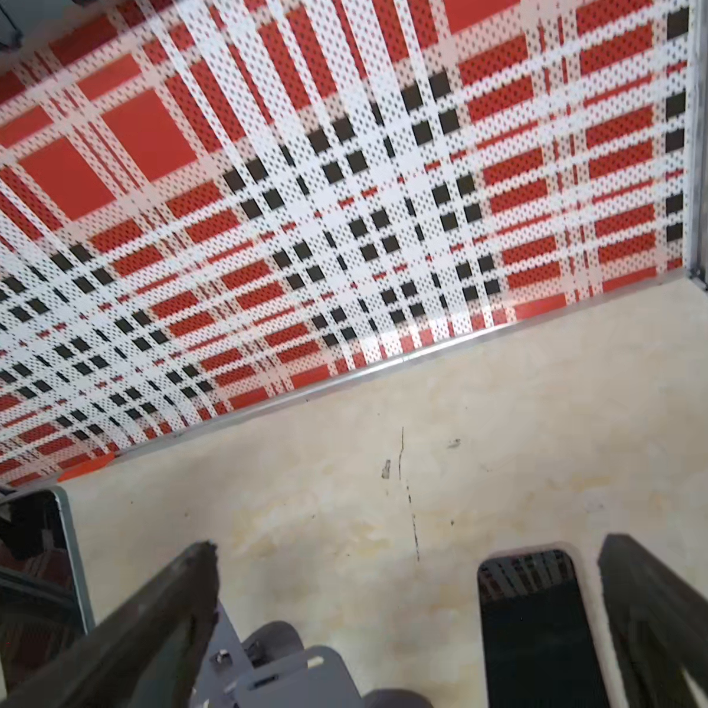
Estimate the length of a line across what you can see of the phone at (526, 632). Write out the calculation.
Actual size ≈ 7.1 cm
Edges: (482, 637), (589, 627)
Apparent size = √((589 - 482)² + (637 - 627)²) = 107 px
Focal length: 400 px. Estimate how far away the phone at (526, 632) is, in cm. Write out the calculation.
Distance from the camera = focal length · actual size / apparent size = 400 · 7.1 / 107 = 26.5 cm
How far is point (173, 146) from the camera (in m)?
0.440
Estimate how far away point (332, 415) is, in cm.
52.2
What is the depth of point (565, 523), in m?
0.317
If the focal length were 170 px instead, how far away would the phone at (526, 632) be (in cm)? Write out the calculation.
Distance from the camera = focal length · actual size / apparent size = 170 · 7.1 / 107 = 11.3 cm
